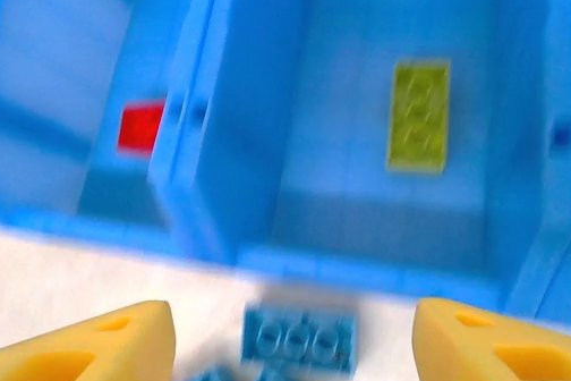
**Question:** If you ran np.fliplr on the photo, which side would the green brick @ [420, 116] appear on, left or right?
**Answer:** left

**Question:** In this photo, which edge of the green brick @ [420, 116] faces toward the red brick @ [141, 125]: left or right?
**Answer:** left

